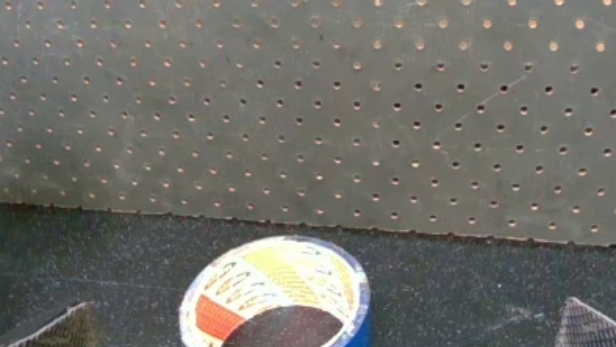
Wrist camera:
Which is the more faraway one, point (549,24) or point (418,178)? Reply in plain English. -> Given point (549,24) and point (418,178), the farther one from the lens is point (418,178).
Which is the more faraway one, point (488,144) or point (307,208)? Reply in plain English. -> Given point (488,144) and point (307,208), the farther one from the lens is point (307,208).
Point (179,139) is how far from the camera? Reply in plain English. -> Point (179,139) sits 14.6 inches from the camera.
depth from camera for point (401,107)
Reply in plain English. -> The camera is separated from point (401,107) by 12.7 inches.
What is the distance between the camera and point (150,275)? Reply in plain English. -> In this image, the depth of point (150,275) is roughly 13.6 inches.
